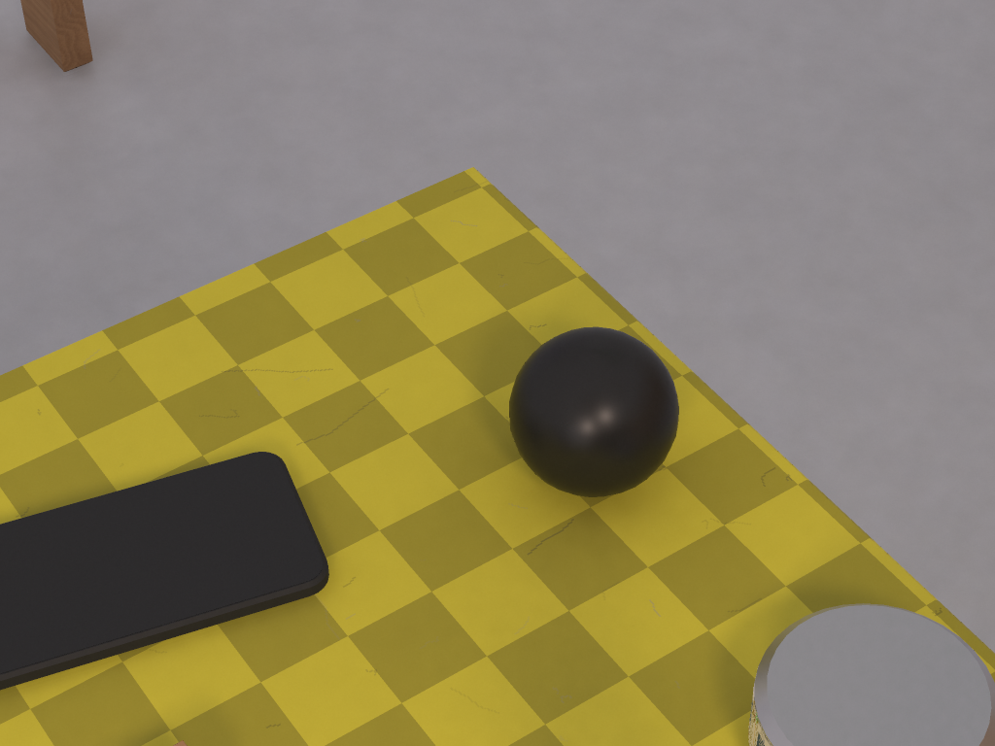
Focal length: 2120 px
Check whether the distance from the camera to the ball @ column 594, row 412 is below 500 mm. no
Check whether the distance from the camera to the point at column 819, row 299 is below 4000 mm. yes
Check whether the distance from the camera to the point at column 174, row 509 is below 1700 mm. yes
Check whether the distance from the camera to the point at column 134, row 587 is below 500 mm. no
Check whether the distance from the camera to the point at column 139, row 518 is below 1000 mm. yes
